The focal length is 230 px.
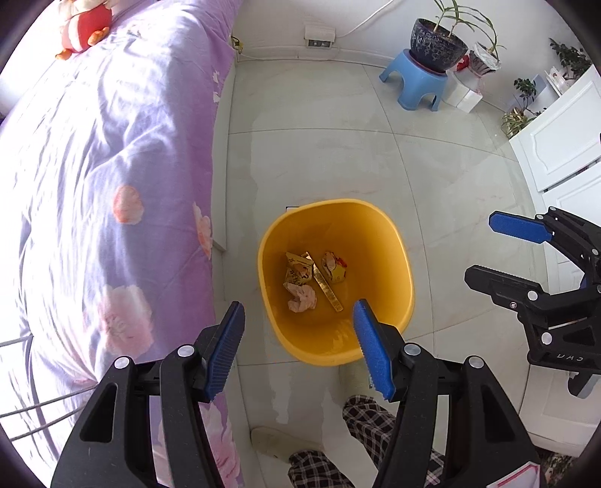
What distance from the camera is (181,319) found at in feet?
0.706

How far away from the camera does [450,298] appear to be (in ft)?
2.261

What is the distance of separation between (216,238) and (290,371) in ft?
1.414

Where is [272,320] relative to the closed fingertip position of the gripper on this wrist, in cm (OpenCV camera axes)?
(-3.3, 5.7, 14.7)

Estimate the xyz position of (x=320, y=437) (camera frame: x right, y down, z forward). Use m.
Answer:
(0.068, 0.619, 0.559)

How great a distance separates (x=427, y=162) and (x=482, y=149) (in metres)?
0.502

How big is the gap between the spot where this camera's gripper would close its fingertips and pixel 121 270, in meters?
0.178

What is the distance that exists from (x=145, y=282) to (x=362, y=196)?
687 mm

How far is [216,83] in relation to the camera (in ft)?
1.142

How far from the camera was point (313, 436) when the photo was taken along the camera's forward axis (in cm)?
55.9

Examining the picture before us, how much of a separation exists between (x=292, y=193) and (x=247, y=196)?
0.142 meters

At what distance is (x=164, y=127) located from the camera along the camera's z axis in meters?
0.225

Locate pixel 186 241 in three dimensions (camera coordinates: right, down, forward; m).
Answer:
(-0.128, -0.006, 0.241)

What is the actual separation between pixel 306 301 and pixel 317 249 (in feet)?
0.388

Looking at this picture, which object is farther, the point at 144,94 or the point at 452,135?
the point at 452,135

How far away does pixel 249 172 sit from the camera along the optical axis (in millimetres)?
725

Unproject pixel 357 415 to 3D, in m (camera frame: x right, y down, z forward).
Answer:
(0.148, 0.430, 0.461)

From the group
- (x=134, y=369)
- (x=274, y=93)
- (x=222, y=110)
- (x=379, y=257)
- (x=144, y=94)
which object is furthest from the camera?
(x=274, y=93)

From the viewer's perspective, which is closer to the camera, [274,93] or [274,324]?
[274,324]

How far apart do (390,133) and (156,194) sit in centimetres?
89.5

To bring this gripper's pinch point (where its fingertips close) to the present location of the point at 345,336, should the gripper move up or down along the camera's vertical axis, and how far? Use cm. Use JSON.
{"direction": "down", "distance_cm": 11.6}

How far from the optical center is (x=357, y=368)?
58.2cm

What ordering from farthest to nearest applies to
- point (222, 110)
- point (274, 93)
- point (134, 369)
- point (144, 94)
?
point (274, 93), point (222, 110), point (144, 94), point (134, 369)

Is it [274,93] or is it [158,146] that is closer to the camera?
[158,146]

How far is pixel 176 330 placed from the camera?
0.205 m

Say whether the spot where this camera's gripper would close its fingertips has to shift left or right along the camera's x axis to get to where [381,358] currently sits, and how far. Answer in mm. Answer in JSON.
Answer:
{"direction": "right", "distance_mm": 31}

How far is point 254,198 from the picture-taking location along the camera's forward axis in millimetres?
708
